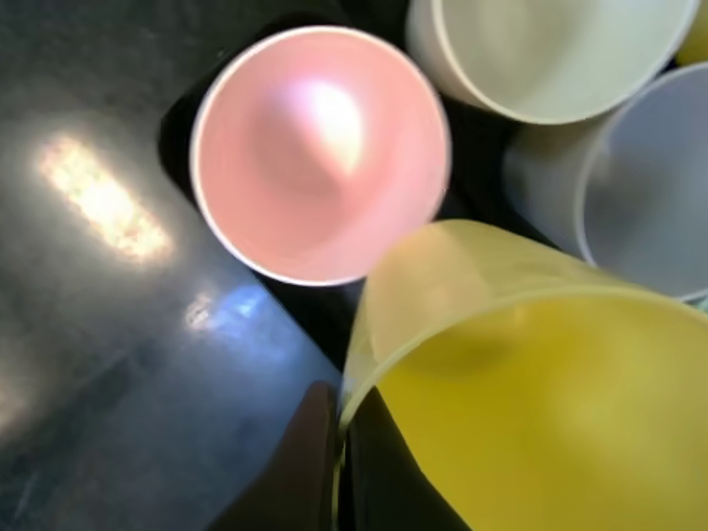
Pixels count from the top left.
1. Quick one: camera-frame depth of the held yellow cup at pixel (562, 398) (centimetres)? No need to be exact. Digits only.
14
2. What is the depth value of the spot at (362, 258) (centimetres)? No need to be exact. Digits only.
15
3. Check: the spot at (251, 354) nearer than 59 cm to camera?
Yes.
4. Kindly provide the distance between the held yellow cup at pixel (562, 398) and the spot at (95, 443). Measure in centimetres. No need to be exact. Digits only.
23
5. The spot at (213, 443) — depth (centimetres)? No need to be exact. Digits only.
26
